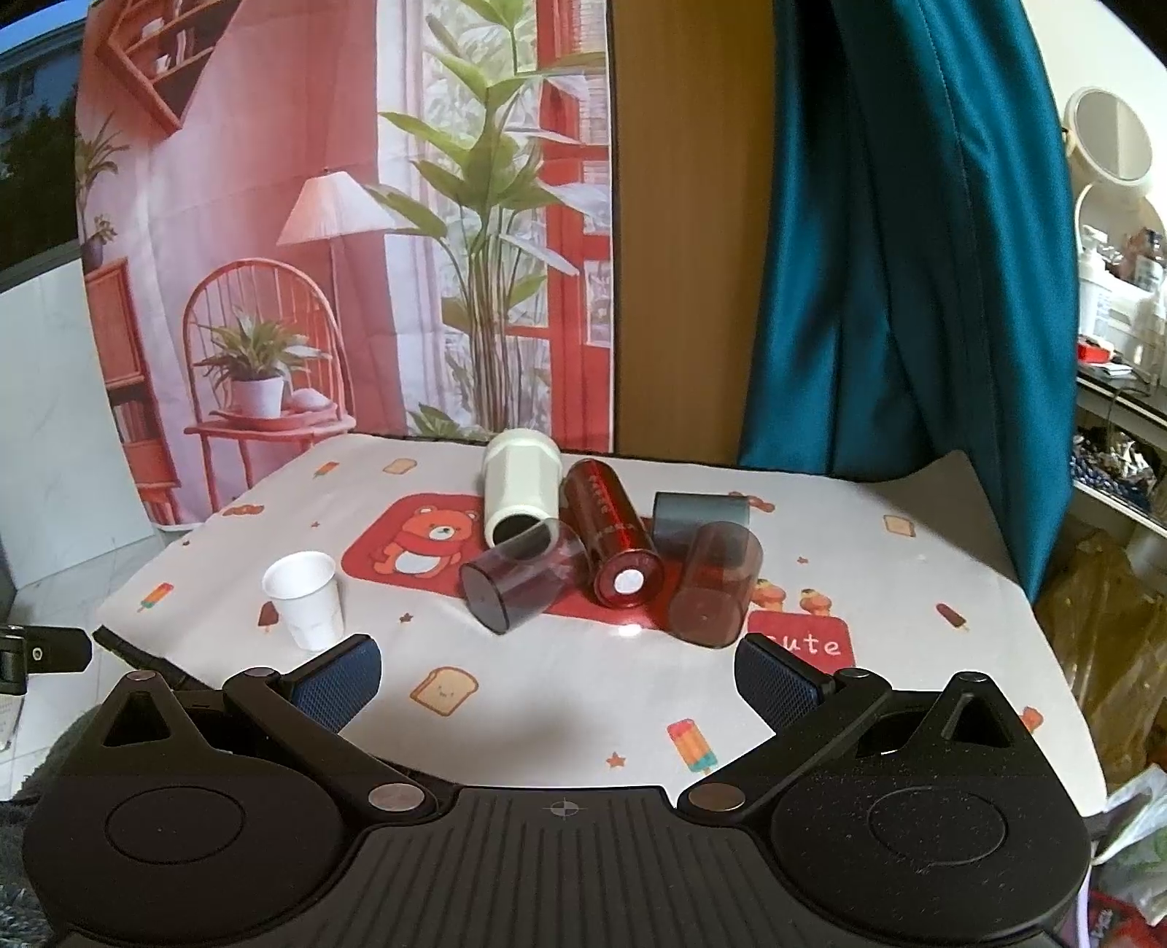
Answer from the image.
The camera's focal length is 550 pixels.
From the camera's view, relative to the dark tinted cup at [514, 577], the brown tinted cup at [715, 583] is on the right.
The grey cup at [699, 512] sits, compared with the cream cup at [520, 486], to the right in the photo.
